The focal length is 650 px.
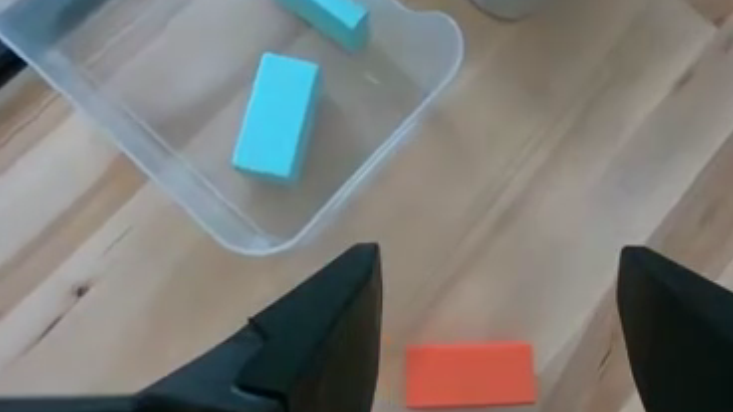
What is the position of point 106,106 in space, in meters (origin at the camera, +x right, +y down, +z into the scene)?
(-0.136, -0.053, 0.360)

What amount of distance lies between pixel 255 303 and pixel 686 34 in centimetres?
28.5

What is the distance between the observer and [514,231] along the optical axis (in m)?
0.33

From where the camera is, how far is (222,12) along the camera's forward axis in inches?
14.44

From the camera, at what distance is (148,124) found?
1.173 ft

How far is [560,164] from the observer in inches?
13.39

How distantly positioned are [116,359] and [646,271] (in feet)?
0.96

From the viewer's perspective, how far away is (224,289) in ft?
1.10

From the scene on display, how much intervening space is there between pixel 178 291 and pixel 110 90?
0.12m

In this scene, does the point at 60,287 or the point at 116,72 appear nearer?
the point at 60,287

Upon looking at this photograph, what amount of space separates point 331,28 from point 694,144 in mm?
211

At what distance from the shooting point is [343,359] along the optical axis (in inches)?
3.22

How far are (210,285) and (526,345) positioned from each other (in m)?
0.16

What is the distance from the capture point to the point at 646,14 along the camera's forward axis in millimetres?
359

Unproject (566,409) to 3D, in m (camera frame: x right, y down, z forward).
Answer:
(0.100, 0.102, 0.319)

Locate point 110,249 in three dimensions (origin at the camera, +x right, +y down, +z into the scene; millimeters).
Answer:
(-124, 21, 339)

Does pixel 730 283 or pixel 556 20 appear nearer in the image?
pixel 730 283

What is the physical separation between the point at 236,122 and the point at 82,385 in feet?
0.47

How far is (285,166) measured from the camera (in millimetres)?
320

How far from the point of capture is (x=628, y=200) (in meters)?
0.34
